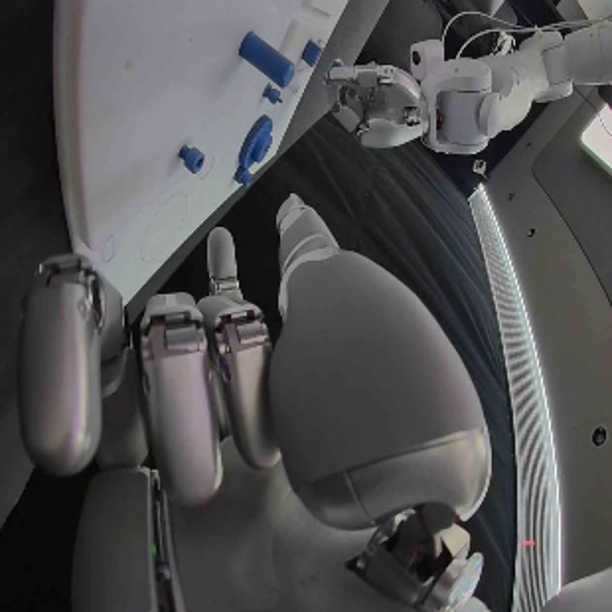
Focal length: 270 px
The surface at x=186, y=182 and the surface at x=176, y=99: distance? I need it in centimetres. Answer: 9.8 centimetres.
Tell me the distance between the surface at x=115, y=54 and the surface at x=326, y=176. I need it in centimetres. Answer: 113.2 centimetres.
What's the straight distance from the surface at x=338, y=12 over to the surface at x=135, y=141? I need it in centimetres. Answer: 32.1 centimetres.
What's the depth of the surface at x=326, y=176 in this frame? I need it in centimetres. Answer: 111.8 centimetres.
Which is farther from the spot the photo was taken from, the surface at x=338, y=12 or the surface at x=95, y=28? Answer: The surface at x=338, y=12.
